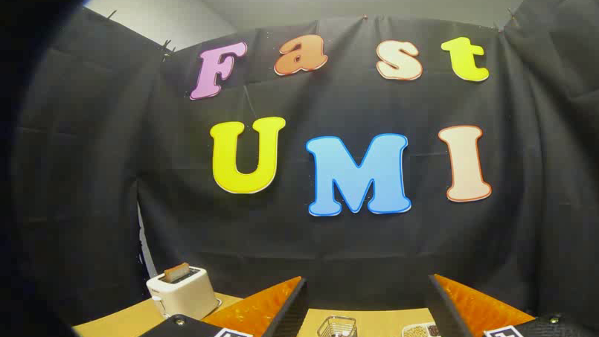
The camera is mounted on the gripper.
Operator: How far is it from the point at (225, 191) over to the toaster at (182, 290)?
Robot: around 45 cm
Operator: Quick one: depth of the toaster at (182, 290)?
Robot: around 55 cm
Operator: Out of the point at (225, 191) and the point at (496, 186), which is closer in?
Robot: the point at (496, 186)
Operator: Which is the far one, the point at (257, 206) or the point at (343, 285)?
Robot: the point at (257, 206)
